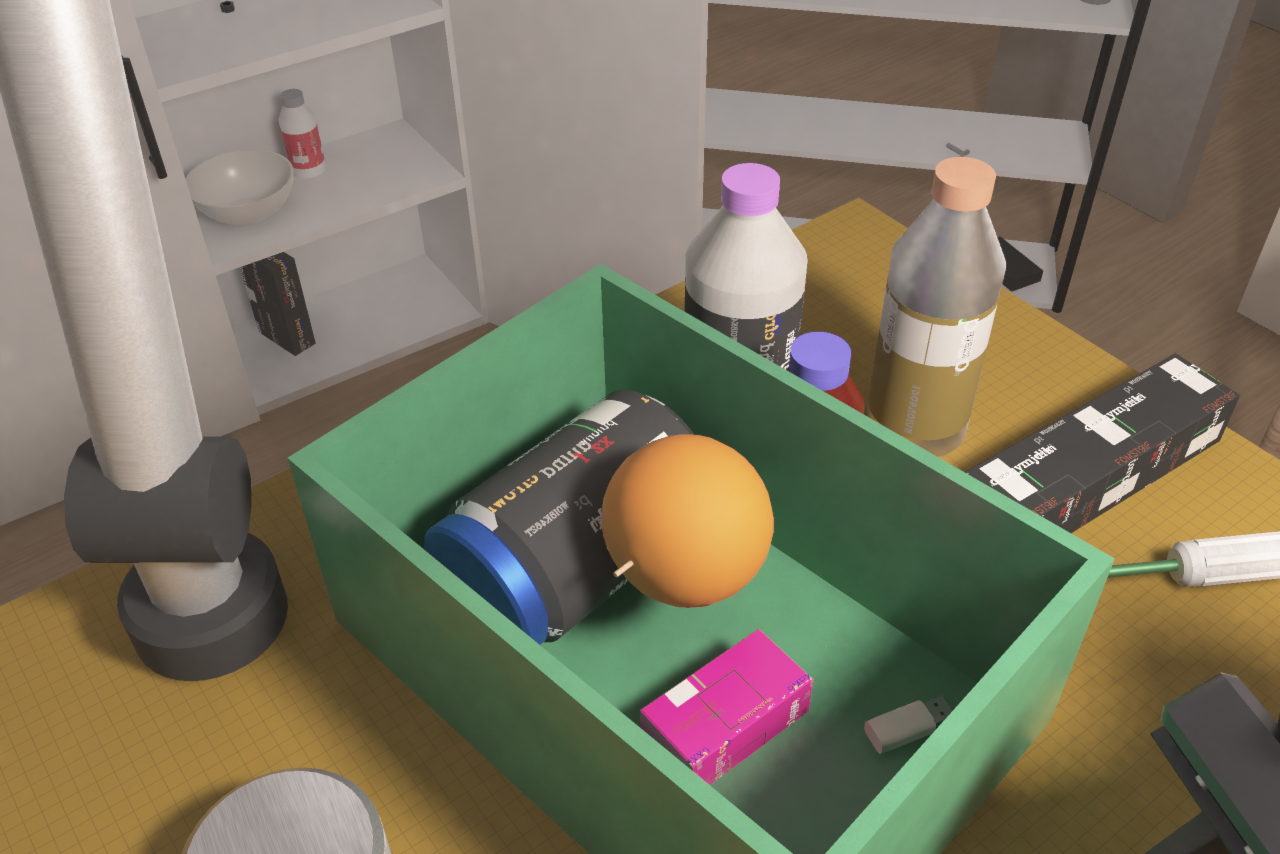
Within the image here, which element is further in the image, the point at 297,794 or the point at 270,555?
the point at 270,555

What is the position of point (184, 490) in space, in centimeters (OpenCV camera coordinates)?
(-20.2, 2.8, 54.3)

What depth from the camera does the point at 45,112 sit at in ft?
1.513

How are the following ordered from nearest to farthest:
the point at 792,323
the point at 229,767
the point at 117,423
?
the point at 117,423 → the point at 229,767 → the point at 792,323

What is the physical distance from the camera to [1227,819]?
0.401 m

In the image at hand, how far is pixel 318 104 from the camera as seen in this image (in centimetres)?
176.5

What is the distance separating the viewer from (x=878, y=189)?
7.162 ft

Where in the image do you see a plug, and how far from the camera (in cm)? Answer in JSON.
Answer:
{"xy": [906, 724], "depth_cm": 57.3}

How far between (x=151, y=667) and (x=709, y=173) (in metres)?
1.758

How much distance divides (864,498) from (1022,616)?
0.295 feet

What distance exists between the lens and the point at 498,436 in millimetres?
651

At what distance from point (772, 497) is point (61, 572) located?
1.240 metres

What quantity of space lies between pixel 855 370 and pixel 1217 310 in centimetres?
139.3

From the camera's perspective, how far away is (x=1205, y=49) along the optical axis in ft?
6.215

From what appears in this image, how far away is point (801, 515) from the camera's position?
633 millimetres

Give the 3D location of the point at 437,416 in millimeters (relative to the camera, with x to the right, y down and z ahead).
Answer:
(-100, -5, 605)

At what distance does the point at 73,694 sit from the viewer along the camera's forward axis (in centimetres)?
60.6

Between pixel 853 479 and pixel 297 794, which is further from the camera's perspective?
pixel 853 479

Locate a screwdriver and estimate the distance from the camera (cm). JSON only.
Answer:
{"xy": [1215, 561], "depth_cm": 62.9}
